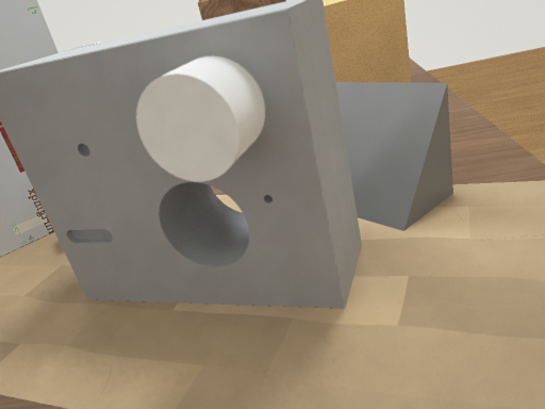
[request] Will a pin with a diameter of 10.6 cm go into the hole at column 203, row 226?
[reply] no
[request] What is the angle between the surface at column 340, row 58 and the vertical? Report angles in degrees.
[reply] 0 degrees
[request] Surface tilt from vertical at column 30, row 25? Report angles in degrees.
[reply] 0 degrees
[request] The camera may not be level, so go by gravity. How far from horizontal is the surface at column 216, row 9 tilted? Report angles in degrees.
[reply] 90 degrees
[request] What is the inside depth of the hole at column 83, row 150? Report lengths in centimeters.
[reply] 0.4 cm
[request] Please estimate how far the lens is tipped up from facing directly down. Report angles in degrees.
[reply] 65 degrees
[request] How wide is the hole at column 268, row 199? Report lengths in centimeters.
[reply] 0.4 cm
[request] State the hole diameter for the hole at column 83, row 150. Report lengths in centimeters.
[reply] 0.7 cm
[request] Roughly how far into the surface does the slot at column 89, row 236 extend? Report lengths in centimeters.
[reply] 0.4 cm
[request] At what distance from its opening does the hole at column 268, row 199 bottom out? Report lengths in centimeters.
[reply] 0.5 cm
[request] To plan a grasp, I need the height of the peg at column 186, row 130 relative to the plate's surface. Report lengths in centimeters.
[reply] 3.0 cm
